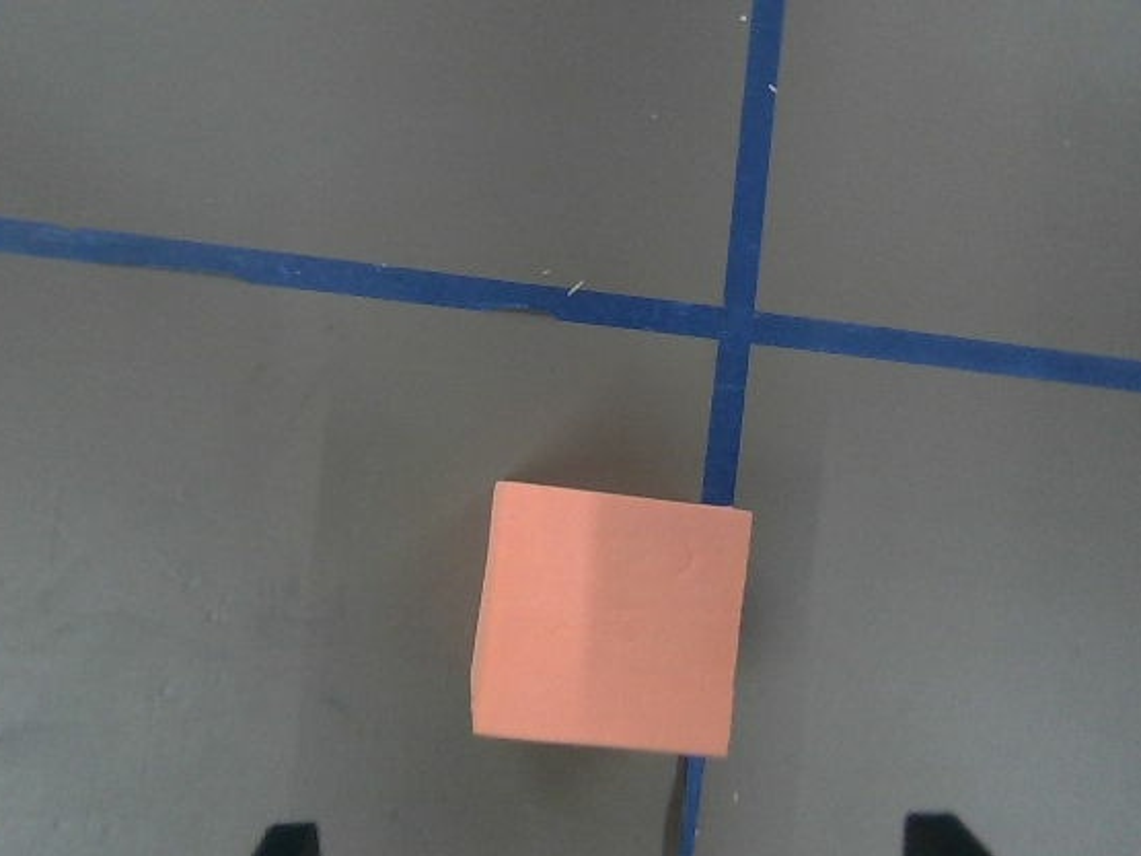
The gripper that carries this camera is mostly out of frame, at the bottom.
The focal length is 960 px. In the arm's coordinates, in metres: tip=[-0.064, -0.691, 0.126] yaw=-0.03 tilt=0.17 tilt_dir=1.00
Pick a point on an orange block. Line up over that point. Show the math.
Orange block: pixel (609, 605)
Where the gripper would land: (563, 754)
Gap right in the picture ~ 0.011 m
Gap up in the picture ~ 0.034 m
Picture right, in the arm's axes = (cos(yaw), sin(yaw)) = (cos(-0.03), sin(-0.03)) = (1.000, -0.030)
Picture up, in the arm's axes = (-sin(yaw), cos(yaw)) = (0.030, 1.000)
Move = gap right * picture right + gap up * picture up = 0.011 * (1.000, -0.030) + 0.034 * (0.030, 1.000) = (0.012, 0.034) m
New position = tip + move = (-0.064, -0.691) + (0.012, 0.034) = (-0.052, -0.657) m
Distance to move = sqrt(0.012**2 + 0.034**2) = 0.036 m
Lined up already (within 0.02 m)? 0.036 >= 0.02, so no
